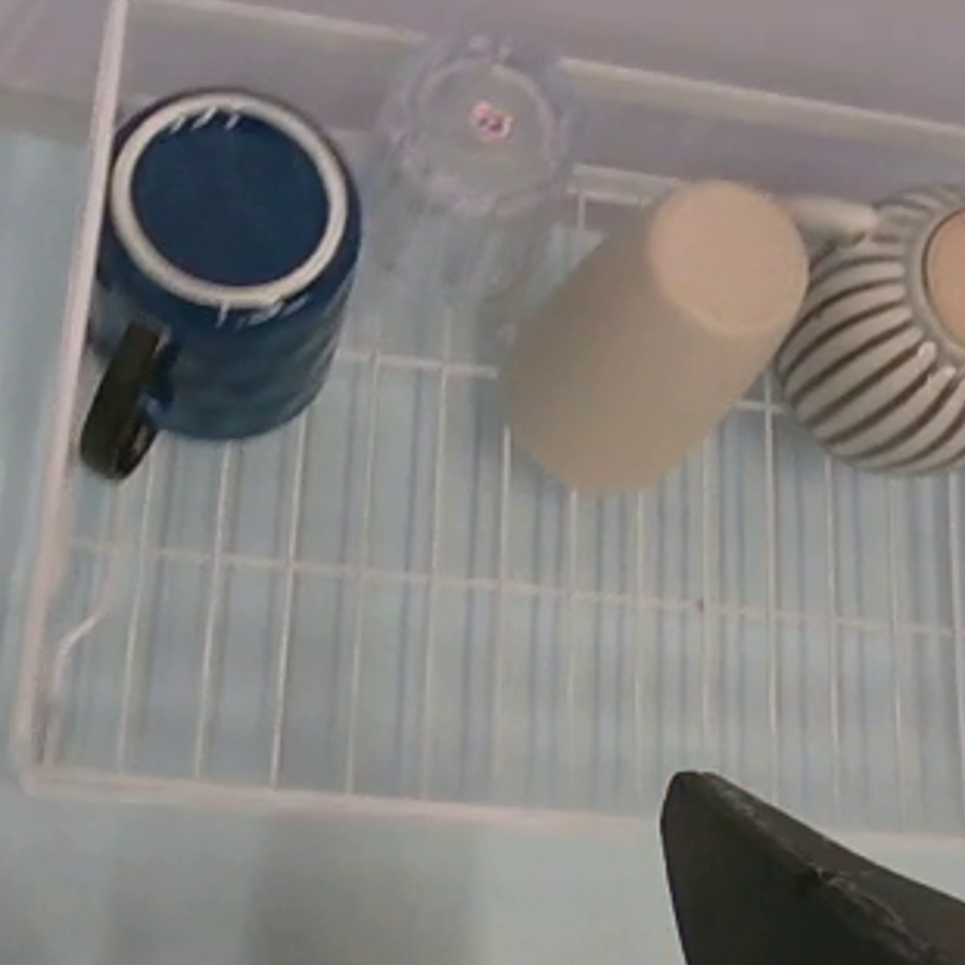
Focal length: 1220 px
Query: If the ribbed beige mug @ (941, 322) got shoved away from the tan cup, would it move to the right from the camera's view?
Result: yes
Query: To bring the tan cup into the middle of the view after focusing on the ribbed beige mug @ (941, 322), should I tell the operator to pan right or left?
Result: left
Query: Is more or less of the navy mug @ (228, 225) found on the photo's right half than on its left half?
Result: less
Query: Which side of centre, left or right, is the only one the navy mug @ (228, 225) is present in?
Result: left
